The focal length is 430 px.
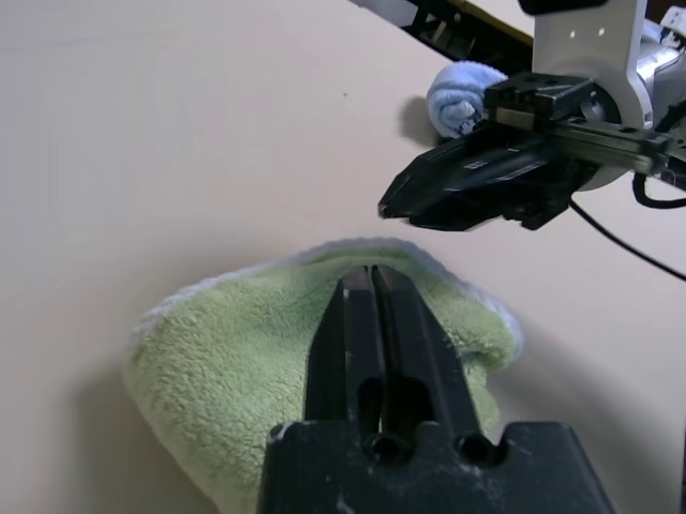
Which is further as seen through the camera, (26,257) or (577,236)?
(577,236)

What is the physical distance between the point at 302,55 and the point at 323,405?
1.752ft

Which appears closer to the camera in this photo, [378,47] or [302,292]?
[302,292]

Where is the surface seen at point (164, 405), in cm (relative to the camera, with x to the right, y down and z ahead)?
(-6.9, 5.7, 16.7)

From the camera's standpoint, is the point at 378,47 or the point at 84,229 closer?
the point at 84,229

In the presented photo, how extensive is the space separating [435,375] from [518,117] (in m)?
0.177

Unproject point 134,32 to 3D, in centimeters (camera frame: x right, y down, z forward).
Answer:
(-21.8, -24.3, 44.9)

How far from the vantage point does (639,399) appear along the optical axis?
0.953 ft

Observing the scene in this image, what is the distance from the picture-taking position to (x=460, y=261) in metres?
0.336

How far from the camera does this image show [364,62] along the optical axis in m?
0.565

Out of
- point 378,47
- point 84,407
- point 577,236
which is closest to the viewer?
point 84,407

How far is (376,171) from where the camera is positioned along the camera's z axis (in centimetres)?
39.5

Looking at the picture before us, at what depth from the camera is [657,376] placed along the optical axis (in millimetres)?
311

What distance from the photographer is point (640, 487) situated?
0.806 ft

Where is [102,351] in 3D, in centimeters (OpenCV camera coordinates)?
(-12.1, 4.7, 21.7)

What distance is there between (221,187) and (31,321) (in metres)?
0.153

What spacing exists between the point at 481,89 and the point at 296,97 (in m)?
0.195

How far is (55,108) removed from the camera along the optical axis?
334 millimetres

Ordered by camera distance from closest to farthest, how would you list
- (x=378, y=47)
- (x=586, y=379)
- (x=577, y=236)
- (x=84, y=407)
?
1. (x=84, y=407)
2. (x=586, y=379)
3. (x=577, y=236)
4. (x=378, y=47)

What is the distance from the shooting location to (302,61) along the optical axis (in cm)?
51.4

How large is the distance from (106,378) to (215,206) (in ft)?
0.466

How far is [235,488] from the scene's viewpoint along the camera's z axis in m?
0.156

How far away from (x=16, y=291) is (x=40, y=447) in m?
0.089
